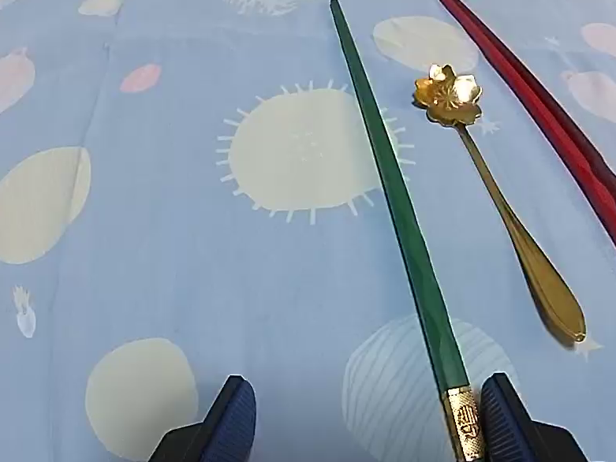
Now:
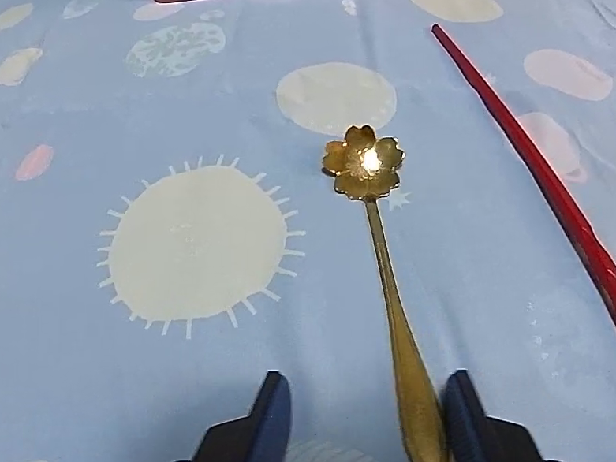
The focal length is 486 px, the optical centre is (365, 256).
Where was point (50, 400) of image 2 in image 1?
[170, 279]
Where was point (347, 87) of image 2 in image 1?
[434, 36]
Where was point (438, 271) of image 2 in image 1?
[527, 184]
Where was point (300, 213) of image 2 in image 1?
[407, 130]
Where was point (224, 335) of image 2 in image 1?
[346, 222]
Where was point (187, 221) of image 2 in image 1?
[304, 131]
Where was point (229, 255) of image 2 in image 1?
[347, 159]
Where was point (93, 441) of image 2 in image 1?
[218, 314]
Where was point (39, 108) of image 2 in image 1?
[137, 36]
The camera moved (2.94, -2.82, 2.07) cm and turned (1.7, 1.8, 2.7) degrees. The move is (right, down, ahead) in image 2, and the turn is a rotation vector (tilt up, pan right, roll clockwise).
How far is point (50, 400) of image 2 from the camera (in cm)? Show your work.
In image 1: (170, 279)
Lens distortion: too large to triangulate
Estimated depth ≈ 11.6 cm
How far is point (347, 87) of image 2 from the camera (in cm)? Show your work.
In image 1: (434, 36)
Lens distortion: too large to triangulate
Estimated depth ≈ 20.0 cm
